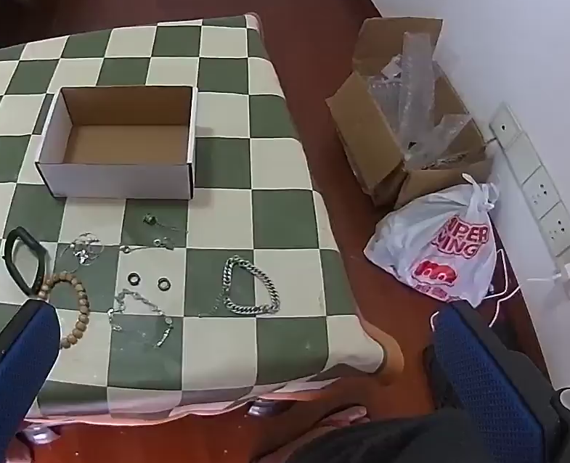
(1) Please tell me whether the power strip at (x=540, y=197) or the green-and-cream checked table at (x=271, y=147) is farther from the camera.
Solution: Probably the power strip.
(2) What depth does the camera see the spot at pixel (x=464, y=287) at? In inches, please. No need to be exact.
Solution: I'd estimate 36 inches.
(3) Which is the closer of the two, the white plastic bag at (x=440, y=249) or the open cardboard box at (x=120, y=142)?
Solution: The open cardboard box is closer to the camera.
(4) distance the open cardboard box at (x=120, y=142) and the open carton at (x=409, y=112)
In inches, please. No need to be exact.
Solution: Straight line: 31 inches.
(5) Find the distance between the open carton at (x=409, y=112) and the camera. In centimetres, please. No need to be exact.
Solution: That's 110 centimetres.
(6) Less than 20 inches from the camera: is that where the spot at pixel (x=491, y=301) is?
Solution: No
